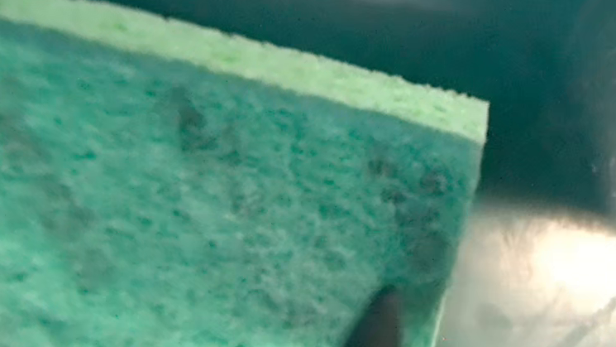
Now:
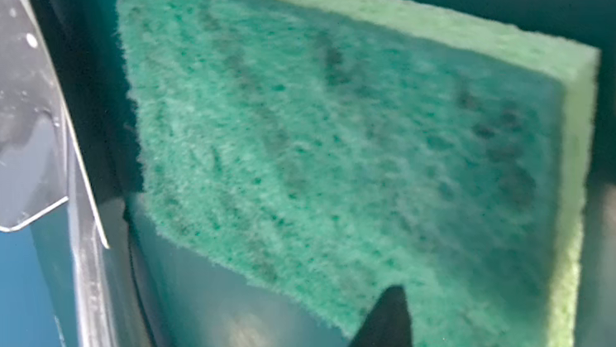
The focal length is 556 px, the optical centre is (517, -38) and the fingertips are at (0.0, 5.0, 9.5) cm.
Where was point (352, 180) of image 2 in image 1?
[196, 261]
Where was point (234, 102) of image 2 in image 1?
out of view
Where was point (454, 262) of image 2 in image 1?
[335, 330]
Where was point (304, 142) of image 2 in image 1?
[121, 222]
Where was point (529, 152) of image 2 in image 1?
[447, 215]
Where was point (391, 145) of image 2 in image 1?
[266, 217]
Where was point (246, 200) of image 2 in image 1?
out of view
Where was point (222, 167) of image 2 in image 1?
out of view
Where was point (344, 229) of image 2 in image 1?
[171, 320]
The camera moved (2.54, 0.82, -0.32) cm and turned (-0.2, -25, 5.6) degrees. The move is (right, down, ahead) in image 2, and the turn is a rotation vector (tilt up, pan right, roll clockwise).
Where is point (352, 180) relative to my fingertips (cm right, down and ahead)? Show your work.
Match in image 1: (196, 261)
Lens distortion: small
Without the rotation = (196, 261) rotated by (0.2, 25, -5.6) degrees = (494, 237)
Disparity in x = 494 - 352 = 142 px
Pixels from centre = 494 - 517 = -23 px
Depth = (focal length * move right - pixels from centre * move ahead) / disparity = (556 * 2.54 - (-23) * (-0.32)) / 142 = (1412.24 - 7.36) / 142 = 1404.88 / 142 = 9.9 cm
Right of the camera: about -2.9 cm
Down from the camera: about 3.6 cm
Offset = (right, down, depth) - fingertips = (-2.9, 3.6, 9.9) - (0.0, 5.0, 9.5) = (-2.9, -1.4, 0.4) cm
If I closed now, would that point be between the fingertips? maybe
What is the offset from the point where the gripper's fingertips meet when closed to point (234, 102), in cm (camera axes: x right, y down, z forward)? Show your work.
Match in image 1: out of view, so can't triangulate
Depth by eye: about 11.9 cm
Right of the camera: about -6.1 cm
Down from the camera: about 2.8 cm
Offset = (right, down, depth) - fingertips = (-6.1, 2.8, 11.9) - (0.0, 5.0, 9.5) = (-6.1, -2.2, 2.4) cm
If I closed now, would that point be between the fingertips? no
